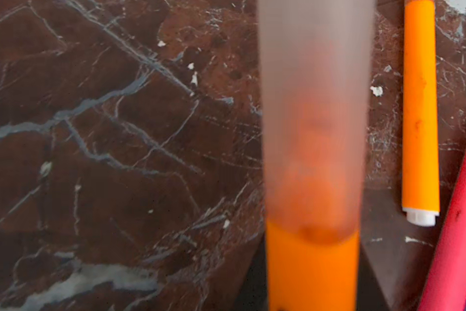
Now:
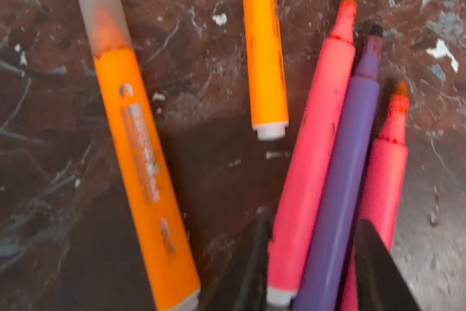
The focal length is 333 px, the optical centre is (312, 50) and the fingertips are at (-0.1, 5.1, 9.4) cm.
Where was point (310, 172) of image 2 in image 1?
[458, 270]
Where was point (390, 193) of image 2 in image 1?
out of view
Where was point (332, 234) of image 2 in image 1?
out of view
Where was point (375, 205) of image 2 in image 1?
out of view
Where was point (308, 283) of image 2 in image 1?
out of view
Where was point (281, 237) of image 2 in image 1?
out of view
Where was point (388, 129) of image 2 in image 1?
out of view
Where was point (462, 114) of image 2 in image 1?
out of view
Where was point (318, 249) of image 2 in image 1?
out of view
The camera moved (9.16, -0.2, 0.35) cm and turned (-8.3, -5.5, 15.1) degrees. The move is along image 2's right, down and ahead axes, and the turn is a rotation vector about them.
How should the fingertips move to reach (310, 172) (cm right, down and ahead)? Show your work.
Same point in image 1: (458, 270)
Lens distortion: small
Corrected for the turn = (458, 270) rotated by (8.3, 5.5, -15.1) degrees = (531, 169)
Parallax in x = 531 − 310 = 221 px
Pixels from centre = 531 − 312 = 219 px
Depth = (focal length × move right − pixels from centre × move ahead) ÷ parallax = (333 × 9.16 − 219 × 0.35) ÷ 221 = (3050.28 − 76.65) ÷ 221 = 2973.63 ÷ 221 = 13.5 cm
Right of the camera ≈ -0.1 cm
Down from the camera ≈ 4.6 cm
Offset = (right, down, depth) − fingertips = (-0.1, 4.6, 13.5) − (-0.1, 5.1, 9.4) = (0.0, -0.5, 4.1) cm
Between the fingers? no
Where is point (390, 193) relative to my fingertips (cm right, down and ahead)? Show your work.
Same point in image 1: out of view, so can't triangulate
Estimated depth ≈ 13.6 cm
Right of the camera ≈ 3.2 cm
Down from the camera ≈ 5.5 cm
Offset = (right, down, depth) − fingertips = (3.2, 5.5, 13.6) − (-0.1, 5.1, 9.4) = (3.3, 0.4, 4.2) cm
Between the fingers? no
